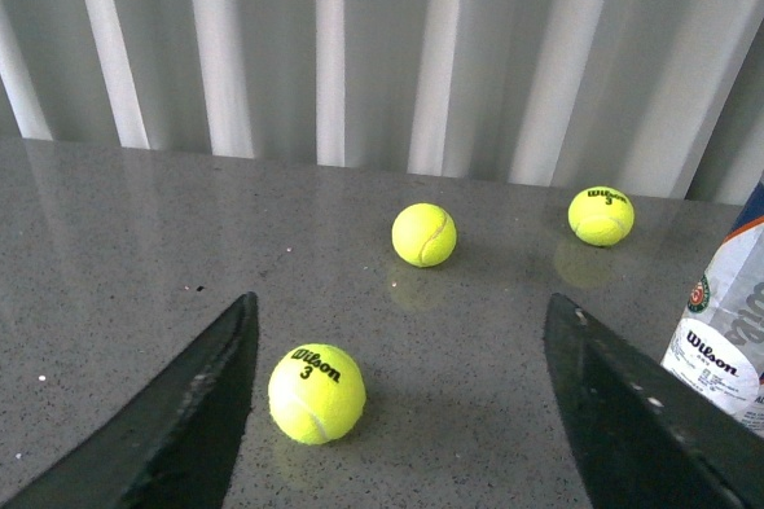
The TCP must translate sideways to align with the tennis ball near <316, 385>, by 3.0 centimeters left.
The gripper's vertical error to the tennis ball near <316, 385>, expressed in its own frame, is 20.6 centimeters down.
Measured from the fingertips, the can is 34.6 centimeters away.
